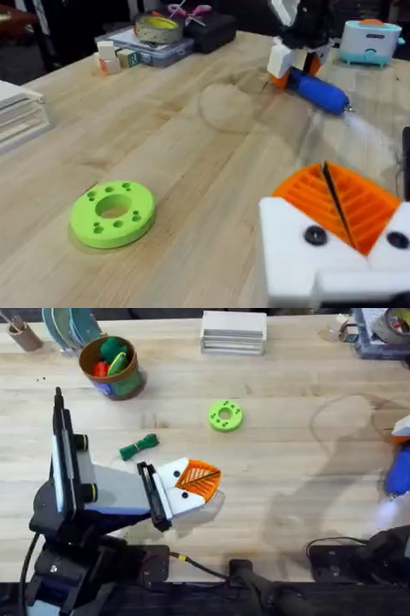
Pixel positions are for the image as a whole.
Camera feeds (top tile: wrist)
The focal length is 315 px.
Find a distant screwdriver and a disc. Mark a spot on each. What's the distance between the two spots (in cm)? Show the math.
Distant screwdriver: at (319, 90), depth ≈ 58.3 cm
Disc: at (113, 211), depth ≈ 36.5 cm
Difference in the image plane ≈ 34.3 cm
Depth difference = 58.3 - 36.5 = 21.8 cm
Straight-line distance = √(difference in the image plane² + depth difference²) = √(34.3² + 21.8²) = 40.6 cm
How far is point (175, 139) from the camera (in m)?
0.493
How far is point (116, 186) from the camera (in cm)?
37.3
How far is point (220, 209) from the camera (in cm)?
38.1
